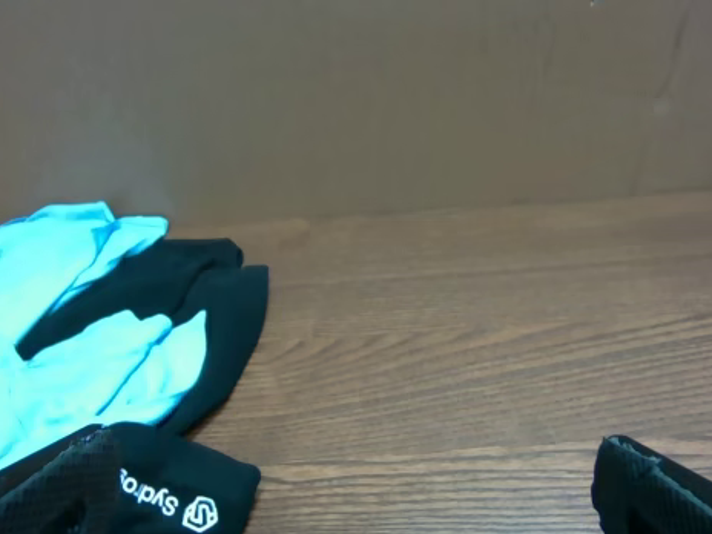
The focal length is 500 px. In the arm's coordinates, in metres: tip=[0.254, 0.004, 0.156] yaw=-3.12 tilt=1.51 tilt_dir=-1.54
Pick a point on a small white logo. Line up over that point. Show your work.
Small white logo: at (200, 519)
Where the gripper would land: below the picture
Offset right in the picture ≈ -0.089 m
Offset up in the picture ≈ 0.092 m
Picture right, in the arm's axes = (cos(yaw), sin(yaw)) = (cos(-3.12), sin(-3.12)) = (-1.000, -0.022)
Picture up, in the arm's axes = (-sin(yaw), cos(yaw)) = (0.022, -1.000)
Move = offset right × picture right + offset up × picture up = -0.089 × (-1.000, -0.022) + 0.092 × (0.022, -1.000) = (0.091, -0.090) m
Target = tip + move = (0.254, 0.004) + (0.091, -0.090) = (0.345, -0.086) m
Distance to move = √(0.091² + (-0.090)²) = 0.128 m
Lined up already (within 0.02 m)? 0.128 ≥ 0.02, so no
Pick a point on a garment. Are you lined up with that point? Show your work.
Garment: at (186, 276)
Where the gripper would land: below the picture
Offset right in the picture ≈ -0.178 m
Offset up in the picture ≈ 0.349 m
Picture right, in the arm's axes = (cos(yaw), sin(yaw)) = (cos(-3.12), sin(-3.12)) = (-1.000, -0.022)
Picture up, in the arm's axes = (-sin(yaw), cos(yaw)) = (0.022, -1.000)
Move = offset right × picture right + offset up × picture up = -0.178 × (-1.000, -0.022) + 0.349 × (0.022, -1.000) = (0.186, -0.345) m
Target = tip + move = (0.254, 0.004) + (0.186, -0.345) = (0.440, -0.341) m
Distance to move = √(0.186² + (-0.345)²) = 0.392 m
Lined up (within 0.02 m)? 0.392 ≥ 0.02, so no
